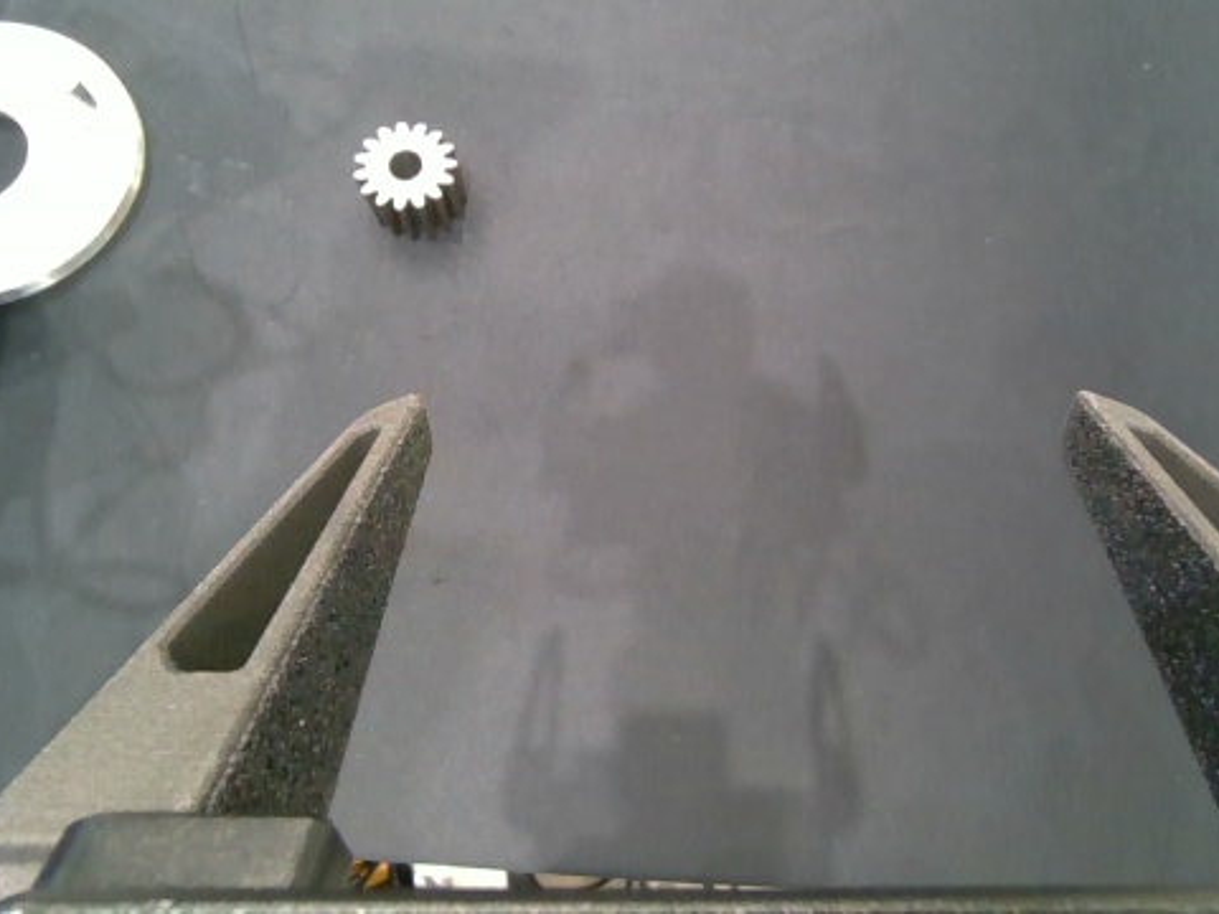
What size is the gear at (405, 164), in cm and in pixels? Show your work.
Physical span ≈ 4.6 cm
Endpoints: (387, 128), (438, 230)
Span in pixels = sqrt((438 - 387)^2 + (230 - 128)^2) = 114 px
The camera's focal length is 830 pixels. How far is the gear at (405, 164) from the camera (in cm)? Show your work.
Distance = focal length * physical span / span in pixels = 830 * 4.6 / 114 = 33.5 cm
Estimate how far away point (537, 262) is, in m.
0.366
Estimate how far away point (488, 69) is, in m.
0.390
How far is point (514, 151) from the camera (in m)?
0.380
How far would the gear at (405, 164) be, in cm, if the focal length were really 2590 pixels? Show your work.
Distance = focal length * physical span / span in pixels = 2590 * 4.6 / 114 = 104.5 cm
